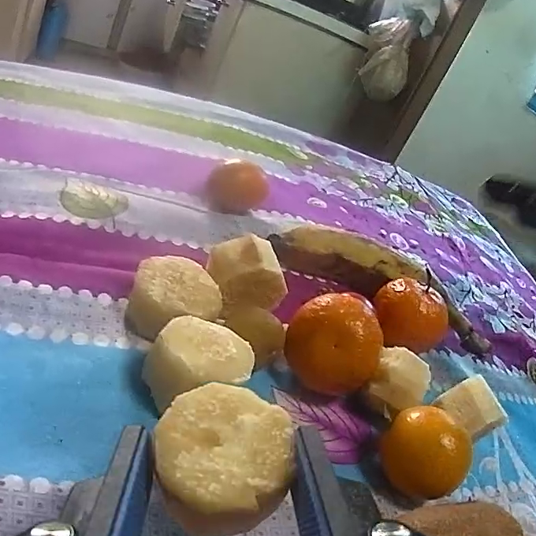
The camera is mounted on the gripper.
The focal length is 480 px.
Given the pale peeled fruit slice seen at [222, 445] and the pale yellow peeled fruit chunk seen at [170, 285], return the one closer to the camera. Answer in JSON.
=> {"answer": "pale peeled fruit slice"}
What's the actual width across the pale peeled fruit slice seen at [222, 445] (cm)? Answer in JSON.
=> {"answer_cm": 3.1}
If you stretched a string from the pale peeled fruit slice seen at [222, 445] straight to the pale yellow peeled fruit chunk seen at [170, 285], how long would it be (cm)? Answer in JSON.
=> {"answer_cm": 9.8}
